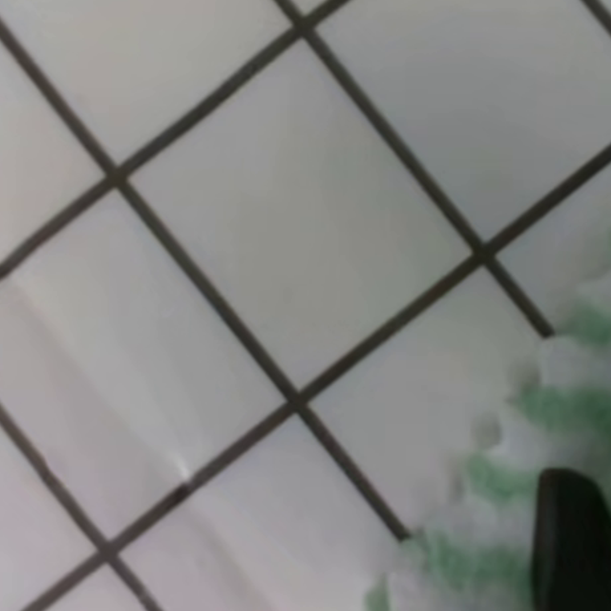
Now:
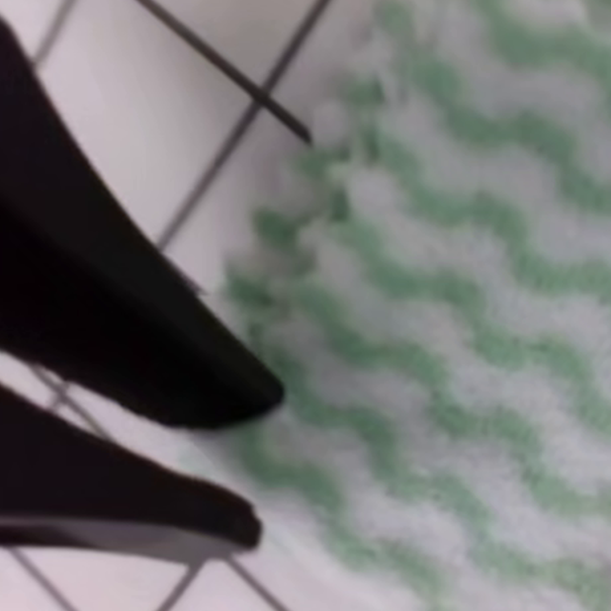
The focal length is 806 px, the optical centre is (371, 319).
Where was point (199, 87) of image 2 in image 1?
[408, 196]
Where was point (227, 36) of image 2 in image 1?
[463, 145]
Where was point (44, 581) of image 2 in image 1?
out of view
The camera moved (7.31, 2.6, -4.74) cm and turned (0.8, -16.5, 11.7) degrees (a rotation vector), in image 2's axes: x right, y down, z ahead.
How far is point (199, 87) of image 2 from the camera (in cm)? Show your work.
Same point in image 1: (408, 196)
Lens distortion: small
Corrected for the turn = (408, 196) rotated by (-0.8, 16.5, -11.7) degrees = (622, 172)
Shift in x = 622 - 199 = 423 px
Pixels from centre = 622 - 371 = 251 px
Depth = (focal length × move right - pixels from centre × move ahead) / shift = (806 × 7.31 - 251 × (-4.74)) / 423 = (5891.86 - (-1189.74)) / 423 = 7081.6 / 423 = 16.7 cm
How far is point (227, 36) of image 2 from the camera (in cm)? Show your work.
Same point in image 1: (463, 145)
Lens distortion: small
Corrected for the turn = (463, 145) rotated by (-0.8, 16.5, -11.7) degrees = (670, 104)
Shift in x = 670 - 227 = 443 px
Pixels from centre = 670 - 371 = 299 px
Depth = (focal length × move right - pixels from centre × move ahead) / shift = (806 × 7.31 - 299 × (-4.74)) / 443 = (5891.86 - (-1417.26)) / 443 = 7309.12 / 443 = 16.5 cm
